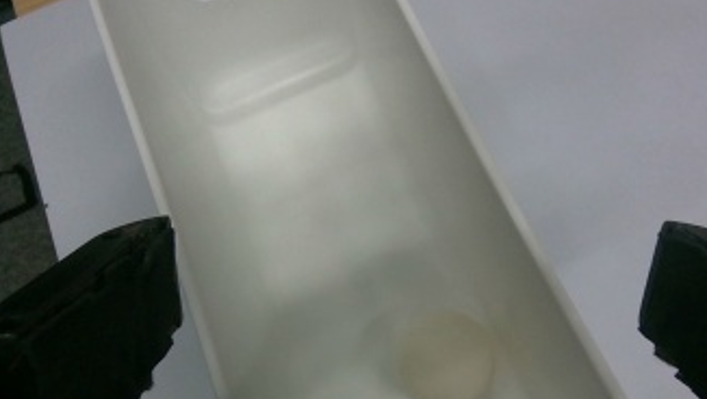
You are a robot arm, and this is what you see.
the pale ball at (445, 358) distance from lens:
8 in.
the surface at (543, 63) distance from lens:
10 in.
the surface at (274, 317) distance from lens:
9 in.
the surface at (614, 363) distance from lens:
8 in.
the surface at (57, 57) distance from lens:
11 in.
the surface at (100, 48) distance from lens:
11 in.
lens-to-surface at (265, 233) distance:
9 in.
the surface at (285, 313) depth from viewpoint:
9 in.
